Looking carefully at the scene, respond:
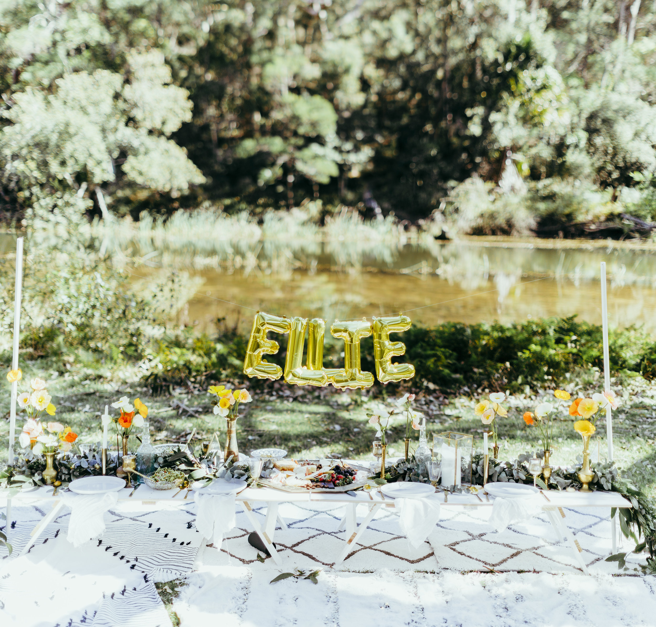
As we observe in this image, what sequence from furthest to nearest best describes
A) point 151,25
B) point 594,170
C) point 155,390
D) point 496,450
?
point 151,25, point 594,170, point 155,390, point 496,450

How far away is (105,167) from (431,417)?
5.79 meters

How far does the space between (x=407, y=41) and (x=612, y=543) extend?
757 cm

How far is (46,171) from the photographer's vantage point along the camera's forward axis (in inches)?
319

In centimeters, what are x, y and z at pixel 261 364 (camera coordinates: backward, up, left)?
(-348, -30, 39)

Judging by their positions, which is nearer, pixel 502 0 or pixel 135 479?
pixel 135 479

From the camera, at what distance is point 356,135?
30.4ft

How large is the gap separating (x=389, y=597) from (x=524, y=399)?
374cm

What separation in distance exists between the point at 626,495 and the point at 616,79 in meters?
6.15

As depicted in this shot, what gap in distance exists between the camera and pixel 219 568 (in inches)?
122

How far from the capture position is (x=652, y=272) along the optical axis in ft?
22.9

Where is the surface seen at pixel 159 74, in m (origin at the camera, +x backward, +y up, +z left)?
(-8.83, 3.53, 2.49)

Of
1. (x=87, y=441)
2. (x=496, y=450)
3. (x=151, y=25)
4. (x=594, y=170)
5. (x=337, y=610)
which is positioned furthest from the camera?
(x=151, y=25)

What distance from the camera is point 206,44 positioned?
9211mm

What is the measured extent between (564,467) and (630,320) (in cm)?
435

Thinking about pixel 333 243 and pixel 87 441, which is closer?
pixel 87 441

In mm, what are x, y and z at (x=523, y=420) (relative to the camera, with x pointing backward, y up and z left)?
(-5801, -1040, -1894)

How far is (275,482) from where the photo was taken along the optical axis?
3.07 metres

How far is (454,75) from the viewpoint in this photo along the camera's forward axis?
855cm

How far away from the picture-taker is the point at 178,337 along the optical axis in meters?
6.95

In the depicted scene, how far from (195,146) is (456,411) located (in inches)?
230

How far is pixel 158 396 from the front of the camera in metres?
6.20

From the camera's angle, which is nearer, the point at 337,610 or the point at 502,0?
the point at 337,610
